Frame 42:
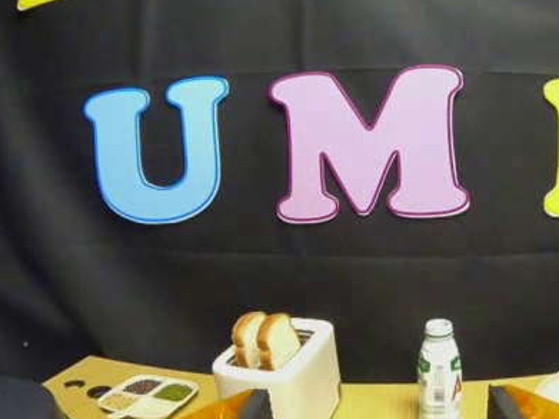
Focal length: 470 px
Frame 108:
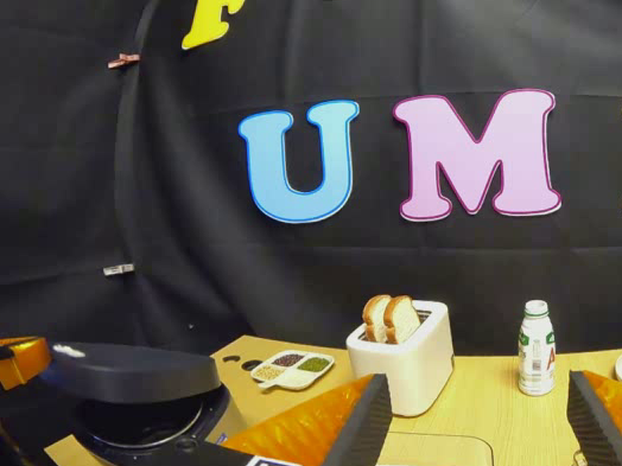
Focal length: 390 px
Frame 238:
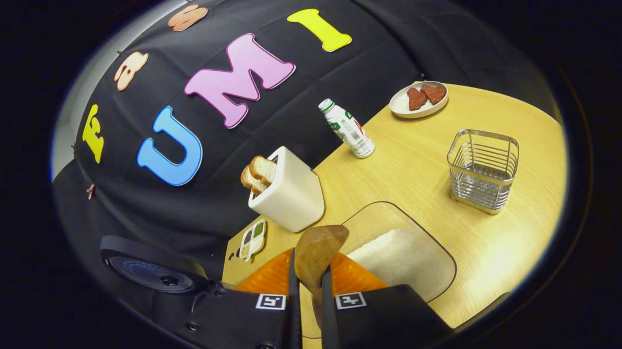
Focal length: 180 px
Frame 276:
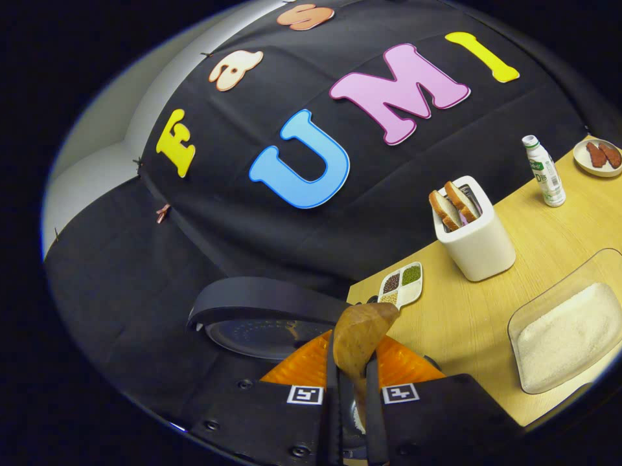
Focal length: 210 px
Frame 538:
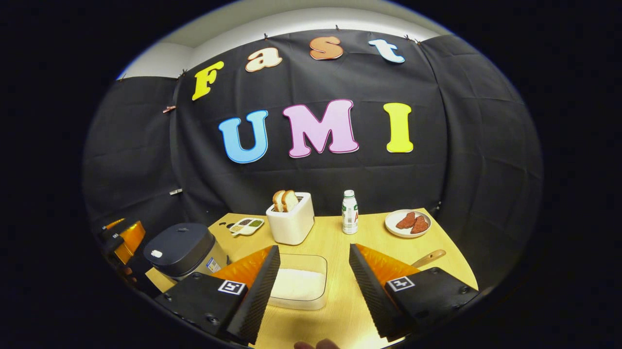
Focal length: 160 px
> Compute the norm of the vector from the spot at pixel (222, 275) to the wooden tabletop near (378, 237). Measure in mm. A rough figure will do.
568 mm
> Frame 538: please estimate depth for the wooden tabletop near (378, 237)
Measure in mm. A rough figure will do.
513 mm
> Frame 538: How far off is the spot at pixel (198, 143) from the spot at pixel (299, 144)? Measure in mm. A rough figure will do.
722 mm
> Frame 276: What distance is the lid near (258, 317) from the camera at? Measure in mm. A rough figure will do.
143 mm
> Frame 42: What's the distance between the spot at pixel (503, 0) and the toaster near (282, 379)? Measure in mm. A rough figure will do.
876 mm
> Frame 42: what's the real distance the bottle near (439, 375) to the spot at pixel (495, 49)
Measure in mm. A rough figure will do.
685 mm
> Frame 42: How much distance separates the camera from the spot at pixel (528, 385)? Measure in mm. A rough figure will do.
645 mm
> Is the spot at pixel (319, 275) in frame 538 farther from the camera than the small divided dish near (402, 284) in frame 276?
No
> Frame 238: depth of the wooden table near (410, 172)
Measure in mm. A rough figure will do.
325 mm
